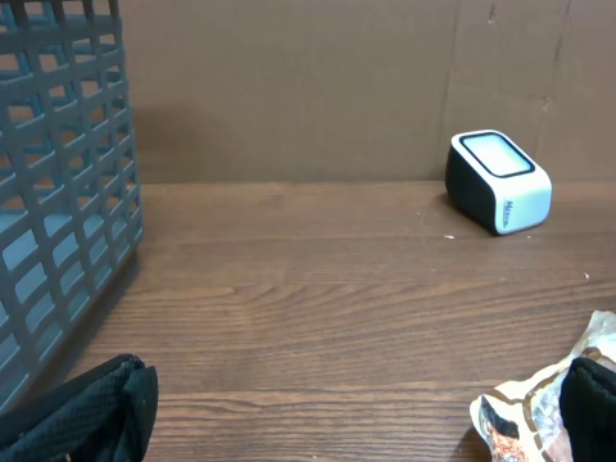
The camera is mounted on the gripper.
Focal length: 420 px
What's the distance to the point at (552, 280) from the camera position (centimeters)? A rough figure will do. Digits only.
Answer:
40
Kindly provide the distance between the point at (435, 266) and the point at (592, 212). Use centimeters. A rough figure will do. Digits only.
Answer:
27
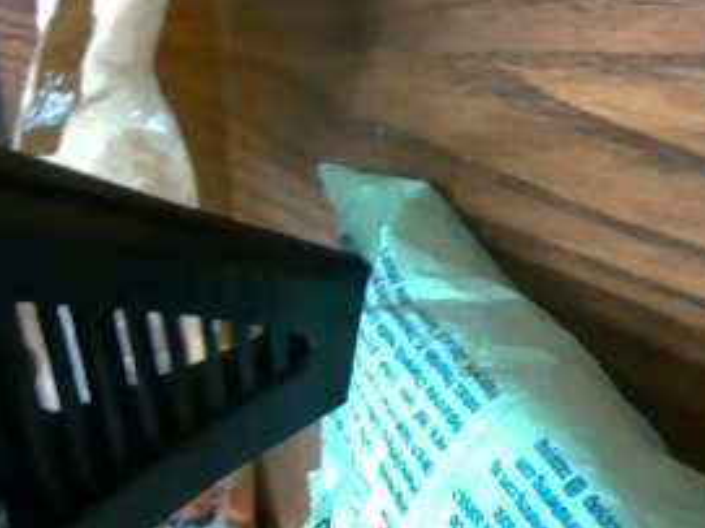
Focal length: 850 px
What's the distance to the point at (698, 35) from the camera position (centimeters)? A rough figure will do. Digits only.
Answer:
9
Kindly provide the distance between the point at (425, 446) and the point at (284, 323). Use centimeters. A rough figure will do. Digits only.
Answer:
4
